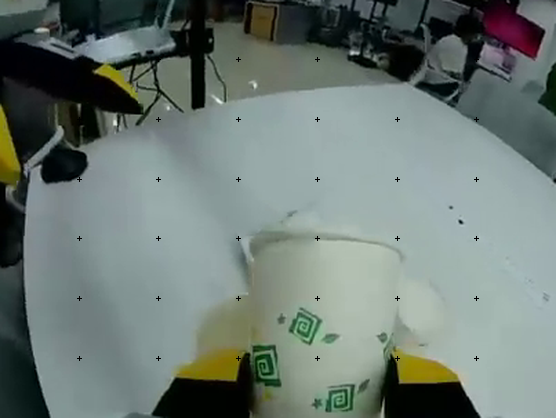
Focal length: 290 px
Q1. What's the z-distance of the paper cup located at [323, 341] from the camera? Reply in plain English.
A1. Seen from the camera, the paper cup located at [323, 341] lies at a depth of 8.2 centimetres.

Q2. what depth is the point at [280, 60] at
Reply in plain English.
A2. The range from the camera to the point at [280, 60] is 344.9 centimetres.

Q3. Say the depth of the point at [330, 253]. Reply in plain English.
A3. The camera depth at the point at [330, 253] is 9.0 centimetres.

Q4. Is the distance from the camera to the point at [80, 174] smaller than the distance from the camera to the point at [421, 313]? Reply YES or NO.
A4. NO

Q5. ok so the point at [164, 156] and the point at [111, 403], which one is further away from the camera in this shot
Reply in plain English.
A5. Of the point at [164, 156] and the point at [111, 403], the camera is farther from the point at [164, 156].

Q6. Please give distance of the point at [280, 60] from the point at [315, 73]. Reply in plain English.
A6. From the point at [280, 60] to the point at [315, 73] it is 60.8 centimetres.

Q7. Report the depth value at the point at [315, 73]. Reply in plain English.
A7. The depth of the point at [315, 73] is 316.3 centimetres.

